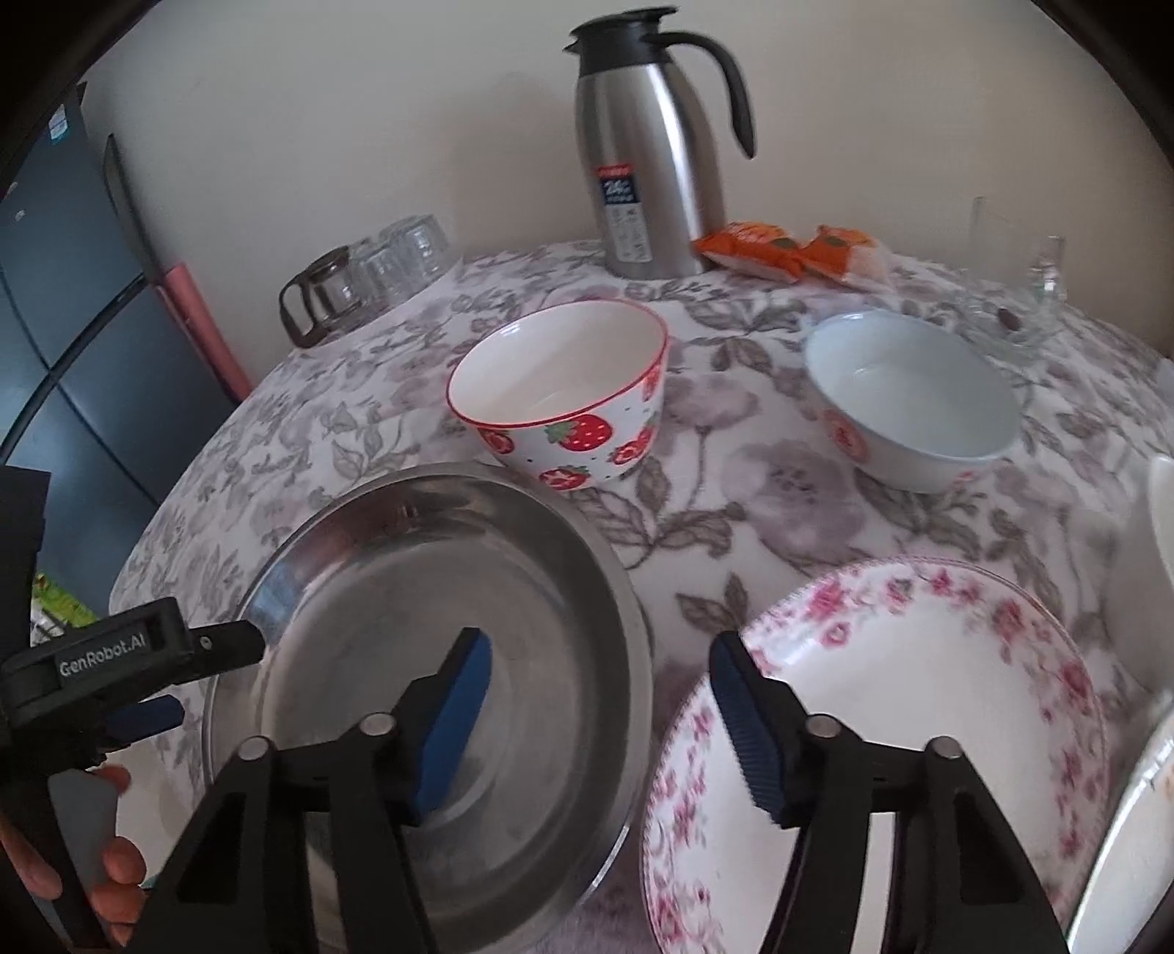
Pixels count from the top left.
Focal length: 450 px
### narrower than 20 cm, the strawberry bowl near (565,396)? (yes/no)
yes

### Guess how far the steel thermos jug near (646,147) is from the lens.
It's roughly 27.8 cm from the lens.

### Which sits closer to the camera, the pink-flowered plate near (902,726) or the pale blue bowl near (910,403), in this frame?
Pretty sure it's the pink-flowered plate.

